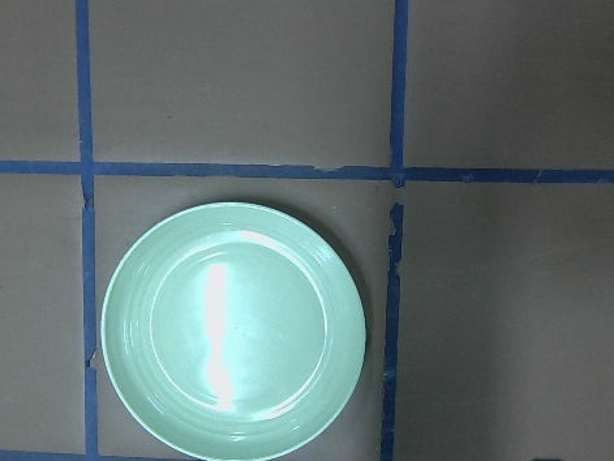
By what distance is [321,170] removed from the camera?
0.471 meters

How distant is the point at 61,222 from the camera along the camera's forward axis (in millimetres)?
481

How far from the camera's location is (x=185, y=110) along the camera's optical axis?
1.546 feet

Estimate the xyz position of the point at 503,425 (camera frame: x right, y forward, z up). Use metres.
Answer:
(0.158, 0.482, -0.156)

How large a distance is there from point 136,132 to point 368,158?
18.2 cm

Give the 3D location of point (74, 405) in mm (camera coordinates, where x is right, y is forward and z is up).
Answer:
(-193, 492, -145)

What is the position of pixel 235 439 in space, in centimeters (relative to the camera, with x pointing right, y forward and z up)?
(-5.8, 48.2, -16.9)

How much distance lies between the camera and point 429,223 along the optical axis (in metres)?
0.472

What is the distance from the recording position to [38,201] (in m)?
0.480

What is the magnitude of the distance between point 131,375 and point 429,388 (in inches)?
9.43

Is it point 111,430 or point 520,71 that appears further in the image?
point 111,430

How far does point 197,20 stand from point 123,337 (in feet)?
0.829

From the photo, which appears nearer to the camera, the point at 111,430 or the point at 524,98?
the point at 524,98

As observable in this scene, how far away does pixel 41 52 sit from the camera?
18.55 inches

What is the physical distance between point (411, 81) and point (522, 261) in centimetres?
16.2

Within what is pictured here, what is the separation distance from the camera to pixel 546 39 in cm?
45.8

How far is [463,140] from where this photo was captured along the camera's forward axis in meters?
0.466

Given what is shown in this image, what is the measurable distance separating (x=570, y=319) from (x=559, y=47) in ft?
0.675

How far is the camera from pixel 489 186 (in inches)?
18.43

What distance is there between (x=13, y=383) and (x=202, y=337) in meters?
0.166
